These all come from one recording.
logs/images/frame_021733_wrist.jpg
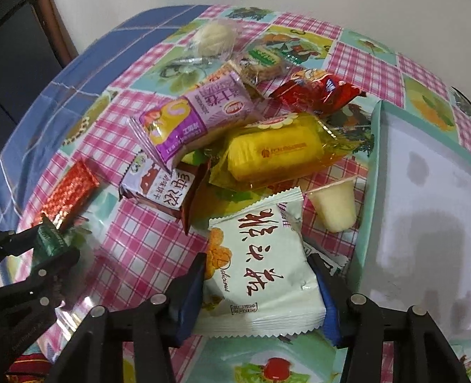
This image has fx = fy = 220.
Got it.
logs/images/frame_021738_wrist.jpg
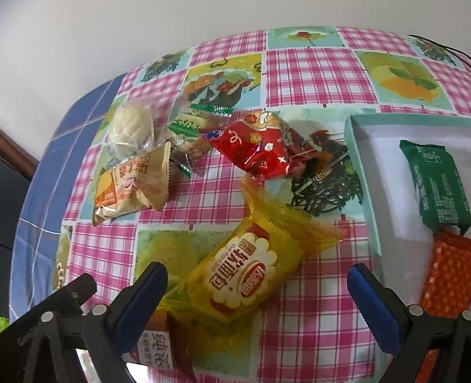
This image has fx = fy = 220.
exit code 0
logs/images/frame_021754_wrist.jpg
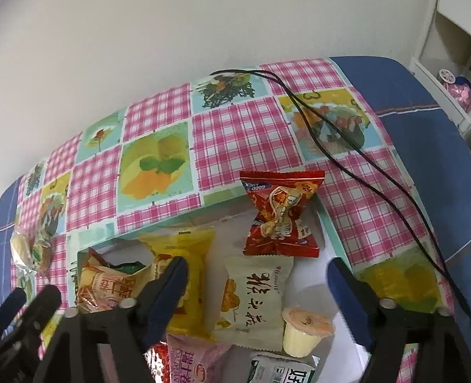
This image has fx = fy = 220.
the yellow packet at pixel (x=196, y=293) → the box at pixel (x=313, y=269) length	11.0 centimetres.
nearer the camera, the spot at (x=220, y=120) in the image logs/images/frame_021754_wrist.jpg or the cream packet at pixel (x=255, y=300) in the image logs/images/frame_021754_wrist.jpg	The cream packet at pixel (x=255, y=300) in the image logs/images/frame_021754_wrist.jpg.
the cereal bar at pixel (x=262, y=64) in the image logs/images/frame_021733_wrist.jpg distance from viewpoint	22.6 centimetres.
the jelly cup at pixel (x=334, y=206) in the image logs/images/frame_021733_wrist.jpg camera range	14.2 centimetres.
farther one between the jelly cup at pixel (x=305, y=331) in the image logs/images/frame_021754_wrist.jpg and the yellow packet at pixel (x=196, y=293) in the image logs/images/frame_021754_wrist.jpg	The yellow packet.
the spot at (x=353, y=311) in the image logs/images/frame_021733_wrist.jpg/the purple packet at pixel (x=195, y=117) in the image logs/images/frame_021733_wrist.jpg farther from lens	The purple packet at pixel (x=195, y=117) in the image logs/images/frame_021733_wrist.jpg.
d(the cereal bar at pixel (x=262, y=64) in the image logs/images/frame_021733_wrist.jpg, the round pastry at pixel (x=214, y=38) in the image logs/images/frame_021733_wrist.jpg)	8.3 centimetres.
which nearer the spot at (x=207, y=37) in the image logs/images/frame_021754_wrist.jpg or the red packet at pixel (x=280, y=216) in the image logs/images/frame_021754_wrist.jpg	The red packet at pixel (x=280, y=216) in the image logs/images/frame_021754_wrist.jpg.
